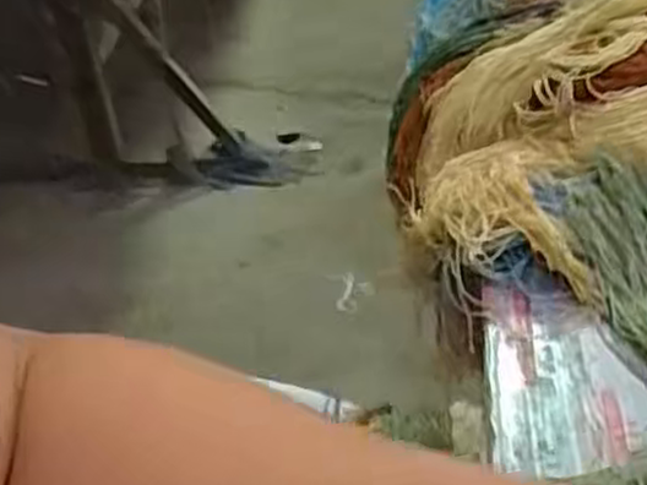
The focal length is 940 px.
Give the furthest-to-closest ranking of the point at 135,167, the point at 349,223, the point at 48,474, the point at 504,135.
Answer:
the point at 135,167 → the point at 349,223 → the point at 504,135 → the point at 48,474

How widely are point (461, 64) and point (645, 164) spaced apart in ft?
0.536

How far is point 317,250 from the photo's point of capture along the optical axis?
1.629 meters

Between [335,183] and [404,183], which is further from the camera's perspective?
[335,183]

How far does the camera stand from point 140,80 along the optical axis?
1.744 metres

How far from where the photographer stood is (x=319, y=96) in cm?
202.4

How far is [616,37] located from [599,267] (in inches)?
6.46

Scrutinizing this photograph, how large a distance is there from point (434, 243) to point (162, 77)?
1.227 metres

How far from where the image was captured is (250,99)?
205.5 cm

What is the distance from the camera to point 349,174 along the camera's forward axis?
5.435 ft

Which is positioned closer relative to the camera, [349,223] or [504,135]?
[504,135]

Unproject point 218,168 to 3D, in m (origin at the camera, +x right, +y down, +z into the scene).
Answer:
(-0.194, -0.137, 1.756)

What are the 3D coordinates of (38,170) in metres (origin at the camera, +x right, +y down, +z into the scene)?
(-0.560, -0.141, 1.872)

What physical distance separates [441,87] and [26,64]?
4.778ft

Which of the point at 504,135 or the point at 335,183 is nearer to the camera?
the point at 504,135

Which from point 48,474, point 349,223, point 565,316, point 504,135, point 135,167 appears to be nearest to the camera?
point 48,474

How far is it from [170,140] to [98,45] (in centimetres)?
22.7

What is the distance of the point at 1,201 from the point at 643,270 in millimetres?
1584

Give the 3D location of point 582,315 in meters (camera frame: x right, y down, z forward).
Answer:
(0.146, 0.041, 0.521)

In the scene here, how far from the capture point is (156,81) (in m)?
1.732

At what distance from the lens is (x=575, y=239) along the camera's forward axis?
0.535m

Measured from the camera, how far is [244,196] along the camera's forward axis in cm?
173.0

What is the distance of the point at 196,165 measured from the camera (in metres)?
1.770
